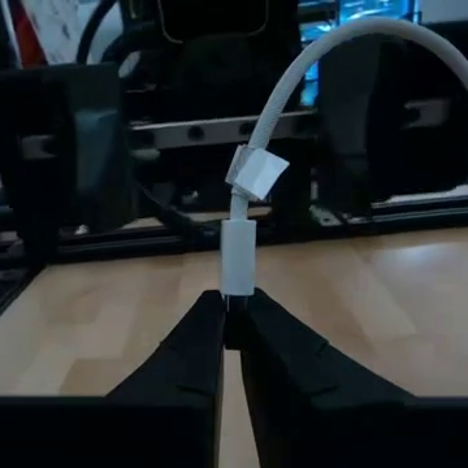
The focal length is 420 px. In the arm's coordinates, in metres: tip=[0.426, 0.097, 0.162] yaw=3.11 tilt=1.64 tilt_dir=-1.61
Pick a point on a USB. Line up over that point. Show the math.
USB: at (239, 247)
Where the gripper would land: (229, 306)
Error right in the picture: about 0.004 m
Error up in the picture: about -0.004 m
Picture right, in the arm's axes = (cos(yaw), sin(yaw)) = (cos(3.11), sin(3.11)) = (-1.000, 0.032)
Picture up, in the arm's axes = (-sin(yaw), cos(yaw)) = (-0.032, -1.000)
Move = error right * picture right + error up * picture up = 0.004 * (-1.000, 0.032) + (-0.004) * (-0.032, -1.000) = (-0.004, 0.004) m
Goal = tip + move = (0.426, 0.097) + (-0.004, 0.004) = (0.422, 0.101) m
Length of the move = sqrt((-0.004)^2 + 0.004^2) = 0.006 m
Lined up to begin with (within 0.02 m)? 0.006 < 0.02, so yes
